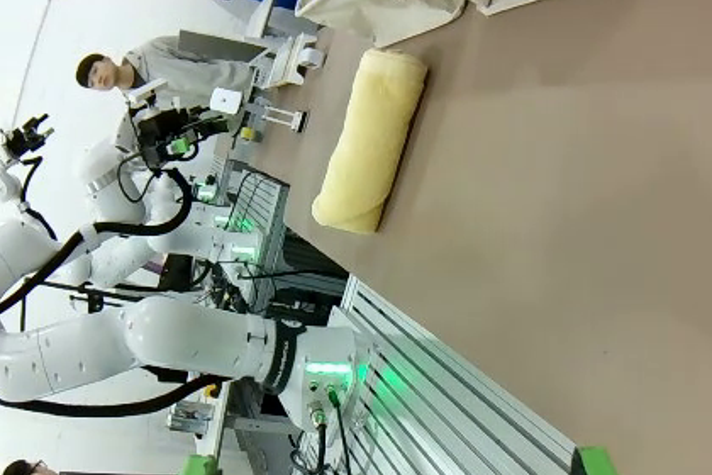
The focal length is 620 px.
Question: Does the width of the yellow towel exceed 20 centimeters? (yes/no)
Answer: no

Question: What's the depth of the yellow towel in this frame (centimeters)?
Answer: About 64.2 centimeters.

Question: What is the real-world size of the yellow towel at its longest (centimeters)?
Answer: About 20.6 centimeters, I think.

